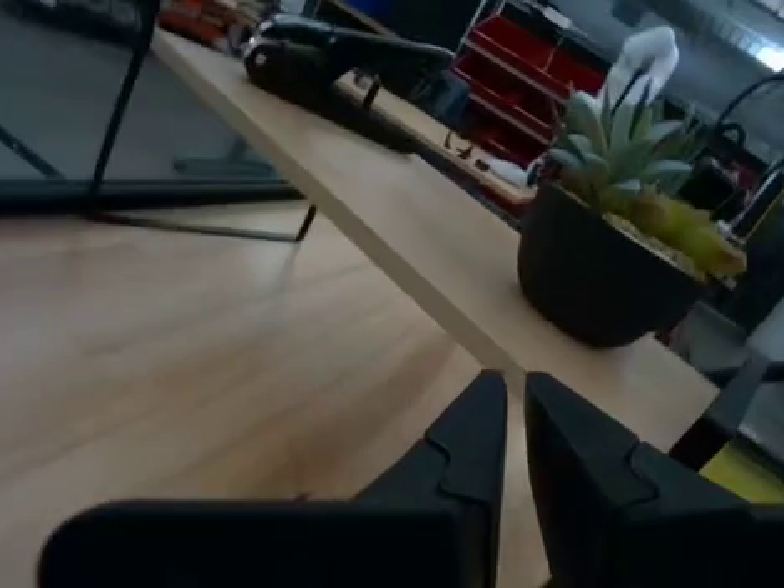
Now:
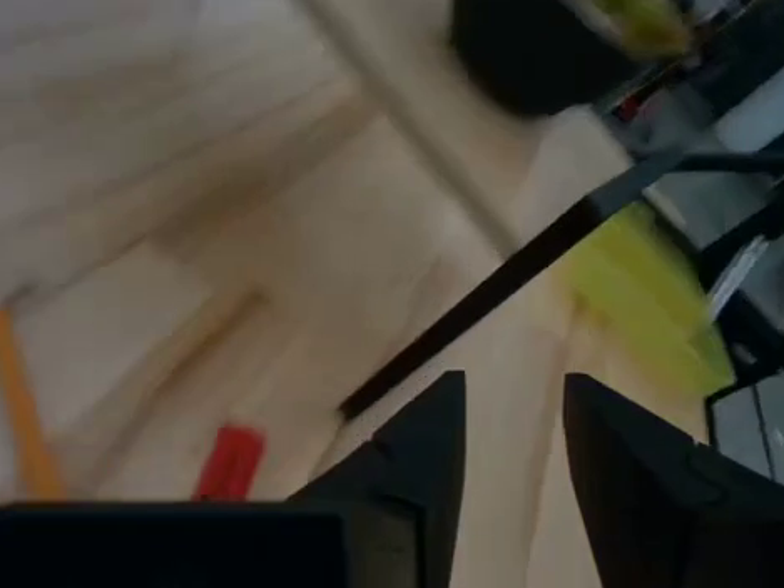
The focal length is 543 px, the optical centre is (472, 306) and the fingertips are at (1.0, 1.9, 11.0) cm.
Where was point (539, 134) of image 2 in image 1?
[620, 363]
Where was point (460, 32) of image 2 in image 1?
[531, 283]
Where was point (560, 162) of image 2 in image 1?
[647, 389]
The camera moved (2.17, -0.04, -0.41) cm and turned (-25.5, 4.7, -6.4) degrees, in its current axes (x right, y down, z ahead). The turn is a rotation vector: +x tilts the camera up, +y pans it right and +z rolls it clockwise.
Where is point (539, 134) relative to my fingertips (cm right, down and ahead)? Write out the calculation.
In image 1: (620, 363)
Lens distortion: small
Corrected for the turn = (620, 363) rotated by (25.5, -4.7, 6.4) degrees = (585, 130)
Disparity in x = 585 − 539 = 46 px
Pixels from centre = 585 − 472 = 113 px
Depth = (focal length × move right − pixels from centre × move ahead) ÷ disparity = (543 × 2.17 − 113 × (-0.41)) ÷ 46 = (1178.31 − (-46.33)) ÷ 46 = 1224.64 ÷ 46 = 26.6 cm
Right of the camera = (x − centre x) × depth ÷ focal length = (539 − 472) × 26.6 ÷ 543 = 3.3 cm
Down from the camera = (y − centre y) × depth ÷ focal length = (134 − 306) × 26.6 ÷ 543 = -8.4 cm
Offset = (right, down, depth) − fingertips = (3.3, -8.4, 26.6) − (1.0, 1.9, 11.0) = (2.3, -10.3, 15.6) cm
If I closed now, would that point be between the fingertips? no
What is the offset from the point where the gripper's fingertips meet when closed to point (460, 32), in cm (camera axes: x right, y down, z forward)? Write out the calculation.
In image 1: (531, 283)
Lens distortion: small
Corrected for the turn = (531, 283) rotated by (25.5, -4.7, 6.4) degrees = (507, 25)
Disparity in x = 507 − 460 = 47 px
Pixels from centre = 507 − 472 = 35 px
Depth = (focal length × move right − pixels from centre × move ahead) ÷ disparity = (543 × 2.17 − 35 × (-0.41)) ÷ 47 = (1178.31 − (-14.35)) ÷ 47 = 1192.66 ÷ 47 = 25.4 cm
Right of the camera = (x − centre x) × depth ÷ focal length = (460 − 472) × 25.4 ÷ 543 = -0.6 cm
Down from the camera = (y − centre y) × depth ÷ focal length = (32 − 306) × 25.4 ÷ 543 = -12.8 cm
Offset = (right, down, depth) − fingertips = (-0.6, -12.8, 25.4) − (1.0, 1.9, 11.0) = (-1.6, -14.7, 14.4) cm
If I closed now, would that point be between the fingertips? no
